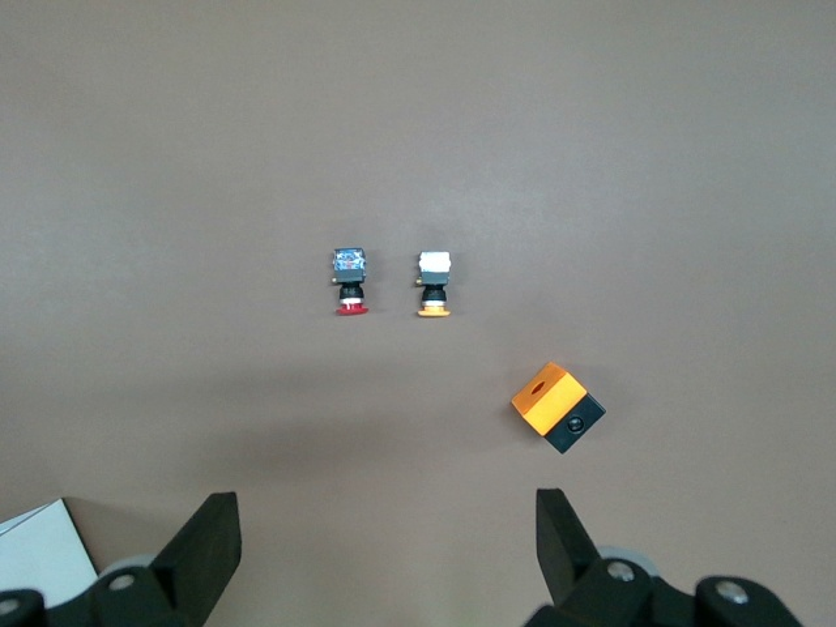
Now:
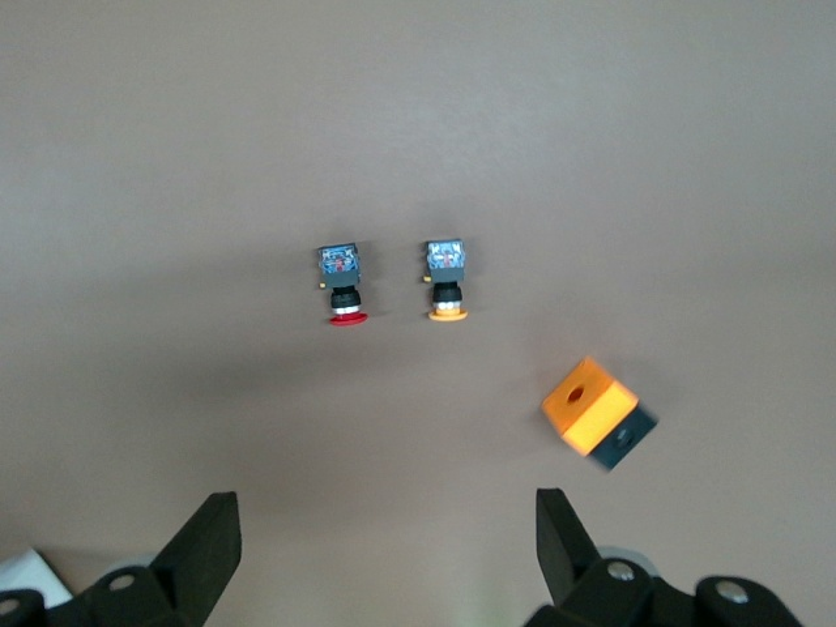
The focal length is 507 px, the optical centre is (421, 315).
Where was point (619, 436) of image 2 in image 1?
[572, 422]
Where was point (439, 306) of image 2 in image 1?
[427, 303]
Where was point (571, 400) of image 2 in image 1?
[534, 392]
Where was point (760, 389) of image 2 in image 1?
[704, 404]
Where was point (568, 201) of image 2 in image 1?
[536, 229]
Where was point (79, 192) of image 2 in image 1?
[155, 195]
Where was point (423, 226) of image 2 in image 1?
[419, 241]
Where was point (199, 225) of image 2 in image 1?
[242, 227]
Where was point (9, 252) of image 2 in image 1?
[94, 237]
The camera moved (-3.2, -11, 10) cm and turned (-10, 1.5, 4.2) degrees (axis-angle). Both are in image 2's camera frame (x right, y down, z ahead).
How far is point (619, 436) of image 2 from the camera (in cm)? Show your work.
Match in image 1: (572, 422)
Lens distortion: small
Corrected for the turn = (572, 422) rotated by (10, -1.5, -4.2) degrees = (559, 321)
Shift in y = 321 − 436 = -115 px
Pixels from centre = 321 − 315 = 6 px
Depth = (focal length × move down − pixels from centre × move ahead) ÷ shift = (507 × (-11) − 6 × 10) ÷ (-115) = (-5577 − 60) ÷ (-115) = -5637 ÷ (-115) = 49.0 cm
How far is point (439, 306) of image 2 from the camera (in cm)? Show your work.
Match in image 1: (427, 303)
Lens distortion: small
Corrected for the turn = (427, 303) rotated by (10, -1.5, -4.2) degrees = (409, 213)
Shift in y = 213 − 306 = -93 px
Pixels from centre = 213 − 315 = -102 px
Depth = (focal length × move down − pixels from centre × move ahead) ÷ shift = (507 × (-11) − (-102) × 10) ÷ (-93) = (-5577 − (-1020)) ÷ (-93) = -4557 ÷ (-93) = 49.0 cm
